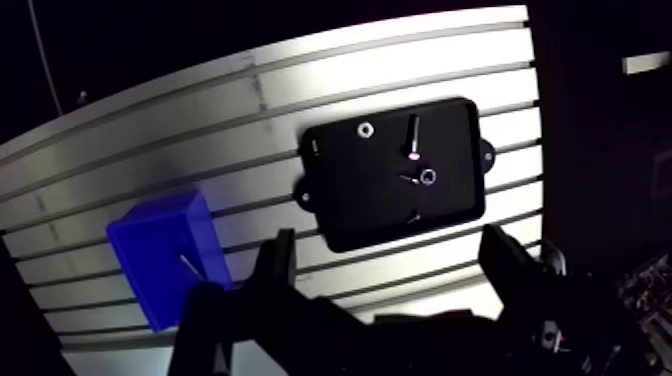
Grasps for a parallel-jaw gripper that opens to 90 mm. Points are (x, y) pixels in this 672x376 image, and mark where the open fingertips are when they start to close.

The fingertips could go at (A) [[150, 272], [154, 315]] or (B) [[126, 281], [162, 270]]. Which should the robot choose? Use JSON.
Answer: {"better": "B", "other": "finger_hits_object"}

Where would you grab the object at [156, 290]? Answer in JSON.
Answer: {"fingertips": [[147, 190], [156, 226]]}

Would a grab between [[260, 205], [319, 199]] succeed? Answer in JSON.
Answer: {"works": false, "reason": "finger_hits_object"}

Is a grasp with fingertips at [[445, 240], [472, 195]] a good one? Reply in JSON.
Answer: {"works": false, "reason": "off_balance"}

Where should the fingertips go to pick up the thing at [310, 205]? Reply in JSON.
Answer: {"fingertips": [[396, 149], [422, 148]]}

